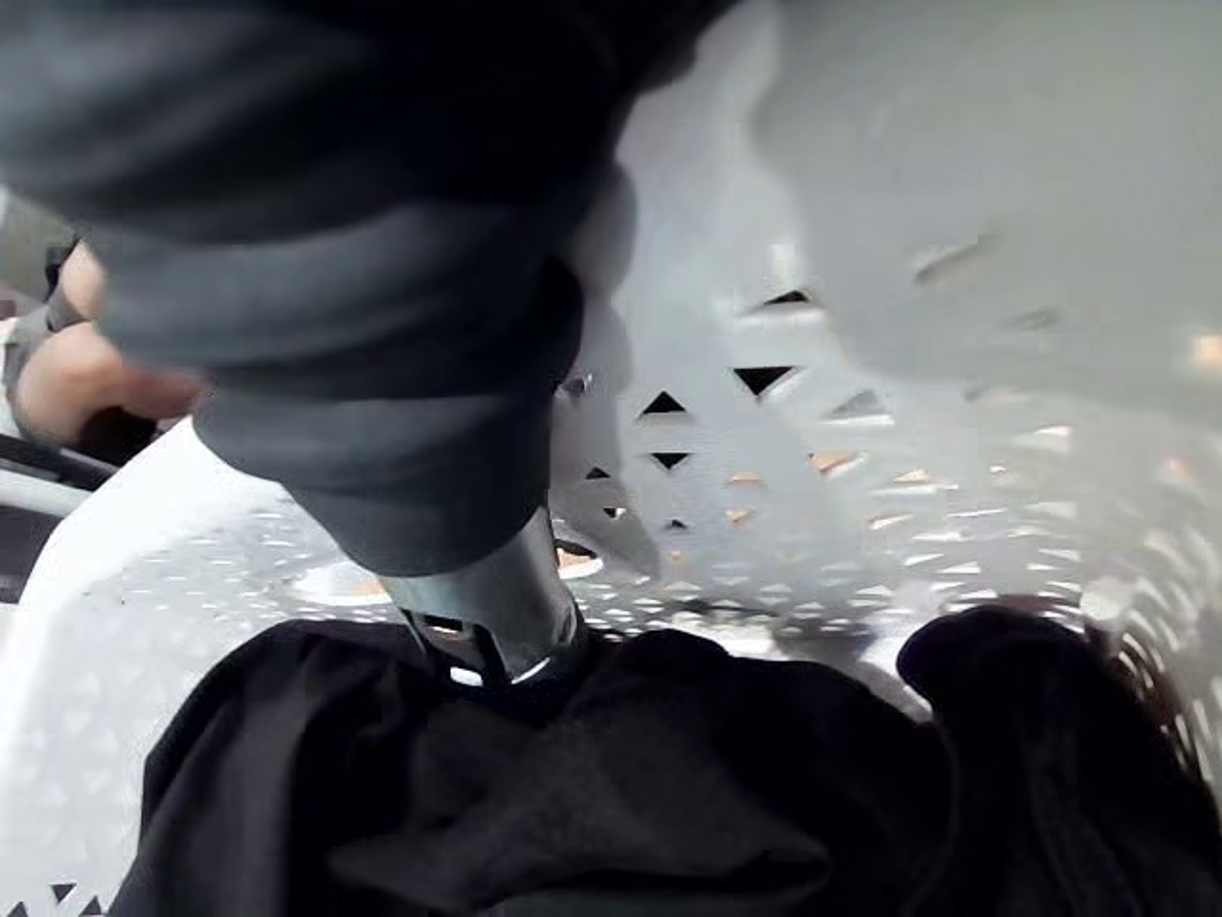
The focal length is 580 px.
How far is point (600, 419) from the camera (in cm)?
8.5
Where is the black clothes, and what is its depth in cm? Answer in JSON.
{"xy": [571, 784], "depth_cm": 10.9}
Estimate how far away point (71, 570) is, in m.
0.144
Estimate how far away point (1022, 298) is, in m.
0.062
